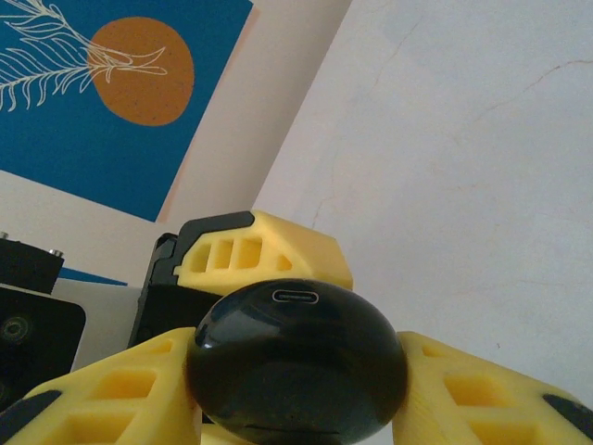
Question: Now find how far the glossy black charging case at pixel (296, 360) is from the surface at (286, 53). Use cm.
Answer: Approx. 68 cm

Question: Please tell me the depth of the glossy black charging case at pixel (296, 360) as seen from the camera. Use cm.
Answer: Approx. 7 cm

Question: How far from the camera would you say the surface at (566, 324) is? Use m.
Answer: Approx. 0.21 m

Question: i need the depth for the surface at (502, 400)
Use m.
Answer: Approx. 0.07 m

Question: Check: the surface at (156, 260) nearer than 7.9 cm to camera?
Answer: No

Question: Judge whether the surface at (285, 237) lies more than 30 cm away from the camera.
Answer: No

